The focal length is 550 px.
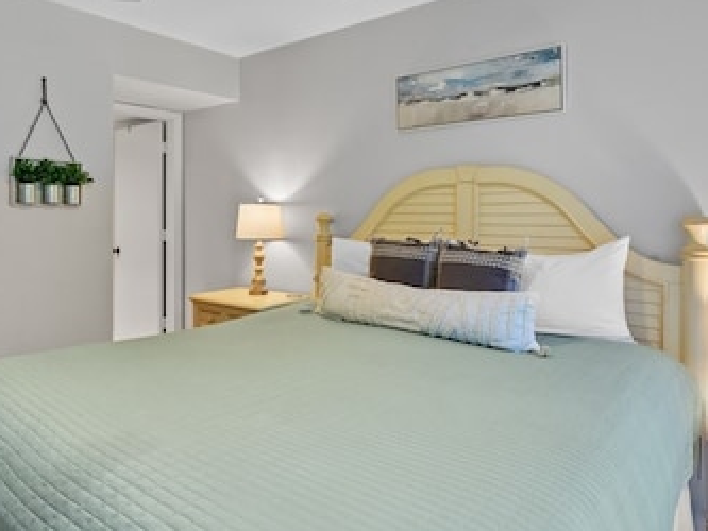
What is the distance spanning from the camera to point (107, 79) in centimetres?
320

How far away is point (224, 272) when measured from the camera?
4168 millimetres

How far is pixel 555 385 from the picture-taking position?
163 cm

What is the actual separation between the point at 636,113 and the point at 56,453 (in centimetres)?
239

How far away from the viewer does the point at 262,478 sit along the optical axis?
3.47 feet

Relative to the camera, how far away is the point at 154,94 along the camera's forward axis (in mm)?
3709

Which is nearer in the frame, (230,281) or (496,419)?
(496,419)

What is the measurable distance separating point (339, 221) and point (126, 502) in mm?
2561

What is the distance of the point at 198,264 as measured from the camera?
434 cm

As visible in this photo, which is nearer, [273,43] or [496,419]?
[496,419]

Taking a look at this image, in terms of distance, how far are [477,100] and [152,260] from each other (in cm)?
306

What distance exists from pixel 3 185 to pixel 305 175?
1.71 m

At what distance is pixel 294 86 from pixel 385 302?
196 centimetres

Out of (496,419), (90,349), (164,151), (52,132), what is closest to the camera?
(496,419)

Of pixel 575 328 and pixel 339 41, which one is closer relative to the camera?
pixel 575 328

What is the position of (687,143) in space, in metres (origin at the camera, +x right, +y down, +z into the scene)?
(1.34, -0.50, 2.20)

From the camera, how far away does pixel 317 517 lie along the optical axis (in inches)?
36.6

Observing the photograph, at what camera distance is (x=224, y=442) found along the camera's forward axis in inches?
47.6

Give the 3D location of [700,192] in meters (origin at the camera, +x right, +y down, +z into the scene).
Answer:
(1.38, -0.30, 2.19)

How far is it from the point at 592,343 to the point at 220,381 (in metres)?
1.37

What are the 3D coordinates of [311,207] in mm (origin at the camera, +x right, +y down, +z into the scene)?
(-282, -394, 3583)

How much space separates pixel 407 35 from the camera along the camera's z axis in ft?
9.87

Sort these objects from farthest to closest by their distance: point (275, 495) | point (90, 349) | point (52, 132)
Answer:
point (52, 132) > point (90, 349) > point (275, 495)
